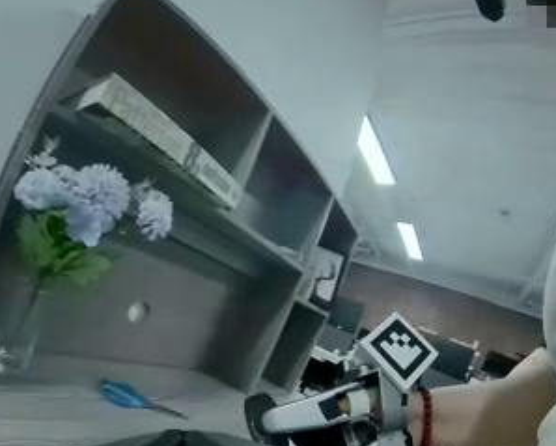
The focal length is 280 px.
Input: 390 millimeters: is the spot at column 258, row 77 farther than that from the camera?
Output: Yes
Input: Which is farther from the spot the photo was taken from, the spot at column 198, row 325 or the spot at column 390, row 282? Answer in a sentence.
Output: In this photo, of the spot at column 198, row 325 and the spot at column 390, row 282, the more distant one is the spot at column 390, row 282.
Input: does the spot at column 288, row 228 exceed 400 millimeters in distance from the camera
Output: Yes
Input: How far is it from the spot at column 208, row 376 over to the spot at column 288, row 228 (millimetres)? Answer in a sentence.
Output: The Euclidean distance from the spot at column 208, row 376 to the spot at column 288, row 228 measures 440 millimeters.
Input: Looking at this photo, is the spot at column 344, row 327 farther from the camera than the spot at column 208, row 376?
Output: Yes
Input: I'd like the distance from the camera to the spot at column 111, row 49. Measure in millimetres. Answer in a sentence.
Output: The camera sees the spot at column 111, row 49 at a depth of 389 millimeters.
